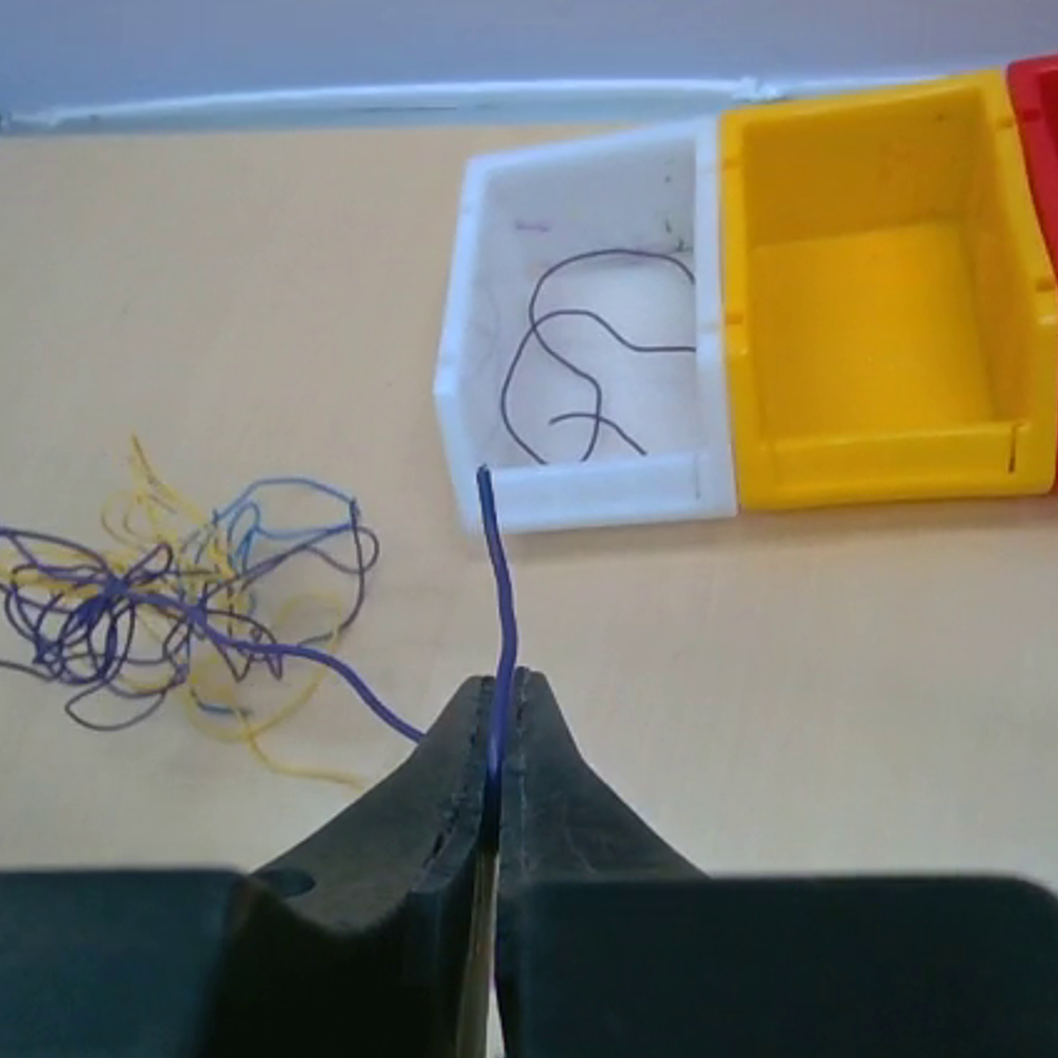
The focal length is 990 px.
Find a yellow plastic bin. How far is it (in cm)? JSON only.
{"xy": [894, 308], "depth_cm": 46.2}
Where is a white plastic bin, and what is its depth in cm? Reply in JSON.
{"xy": [632, 190], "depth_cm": 47.7}
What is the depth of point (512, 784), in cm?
9.9
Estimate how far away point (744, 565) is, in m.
0.43
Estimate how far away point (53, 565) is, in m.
0.53
